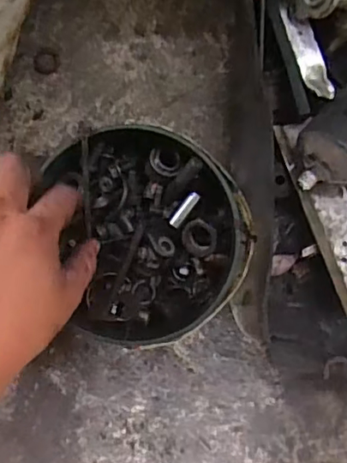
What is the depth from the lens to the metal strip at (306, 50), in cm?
57.3
